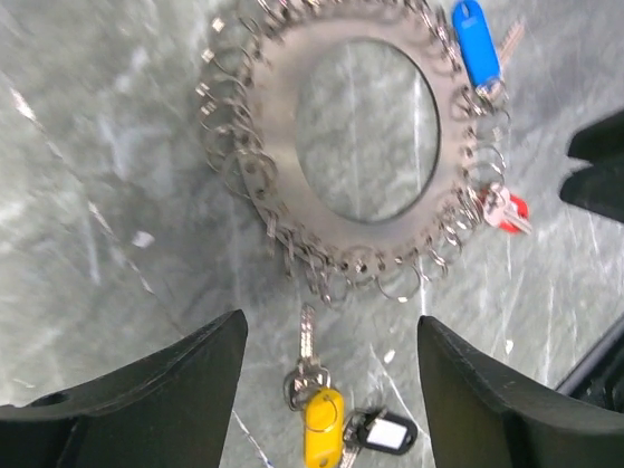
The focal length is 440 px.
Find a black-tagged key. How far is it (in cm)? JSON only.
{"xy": [386, 432], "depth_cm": 25.0}
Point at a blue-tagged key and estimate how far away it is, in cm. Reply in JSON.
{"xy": [478, 50], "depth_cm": 23.5}
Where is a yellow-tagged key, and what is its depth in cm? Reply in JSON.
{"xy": [322, 413], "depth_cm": 22.1}
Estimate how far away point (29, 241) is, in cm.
14.9
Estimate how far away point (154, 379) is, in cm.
8.8
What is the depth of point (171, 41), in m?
0.161
